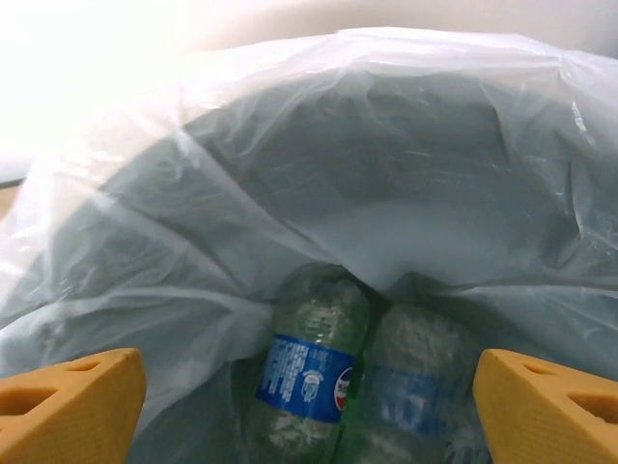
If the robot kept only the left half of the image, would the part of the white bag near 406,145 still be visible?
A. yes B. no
B. no
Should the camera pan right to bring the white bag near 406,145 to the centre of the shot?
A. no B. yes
B. yes
